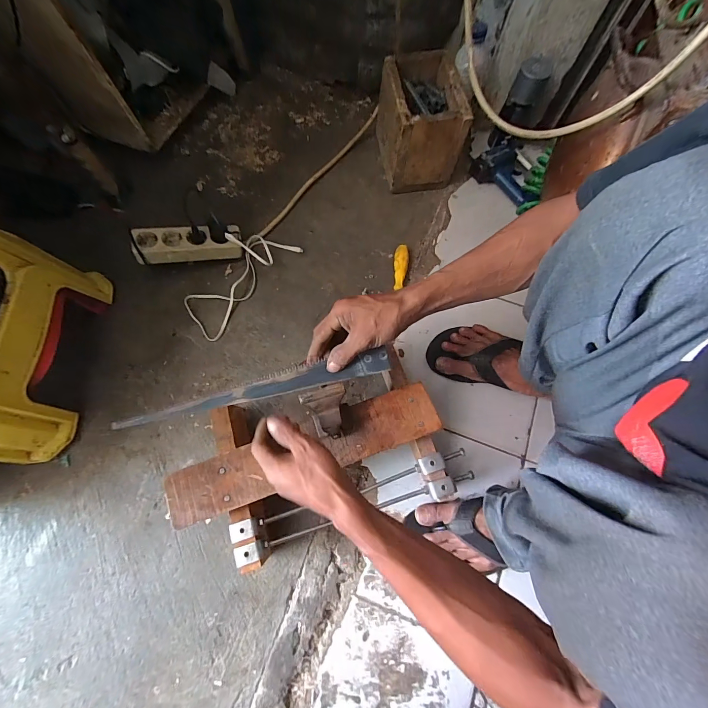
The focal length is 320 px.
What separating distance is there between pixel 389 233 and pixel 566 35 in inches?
19.10

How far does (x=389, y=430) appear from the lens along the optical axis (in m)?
0.487

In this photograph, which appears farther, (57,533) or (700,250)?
(57,533)

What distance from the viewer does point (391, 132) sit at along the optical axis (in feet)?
2.234

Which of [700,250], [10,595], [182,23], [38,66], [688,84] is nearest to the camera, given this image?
[700,250]

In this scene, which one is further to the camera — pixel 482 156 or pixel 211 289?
pixel 482 156

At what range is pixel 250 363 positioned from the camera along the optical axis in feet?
2.085

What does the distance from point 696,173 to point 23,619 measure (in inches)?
37.60

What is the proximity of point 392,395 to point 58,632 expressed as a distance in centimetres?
64.2

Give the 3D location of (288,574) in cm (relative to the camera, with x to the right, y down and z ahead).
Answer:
(-10.8, 36.4, 53.0)

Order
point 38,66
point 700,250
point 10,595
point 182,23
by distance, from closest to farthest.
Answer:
point 700,250
point 10,595
point 38,66
point 182,23

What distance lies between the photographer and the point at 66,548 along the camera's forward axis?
1.753 ft

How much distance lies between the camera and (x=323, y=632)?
0.502 m

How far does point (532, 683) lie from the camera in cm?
25.0

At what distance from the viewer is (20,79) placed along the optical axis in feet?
1.954

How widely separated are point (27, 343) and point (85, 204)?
0.400 meters

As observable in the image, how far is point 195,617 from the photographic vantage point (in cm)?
50.8

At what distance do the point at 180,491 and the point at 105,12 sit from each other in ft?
2.746

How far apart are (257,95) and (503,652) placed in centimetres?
113.6

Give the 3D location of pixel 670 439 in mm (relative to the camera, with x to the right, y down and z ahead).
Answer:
(197, 54, 205)

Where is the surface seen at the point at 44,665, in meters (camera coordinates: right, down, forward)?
(-0.473, 0.476, 0.484)

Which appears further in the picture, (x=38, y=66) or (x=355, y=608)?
(x=38, y=66)

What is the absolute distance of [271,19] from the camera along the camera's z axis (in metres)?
0.762
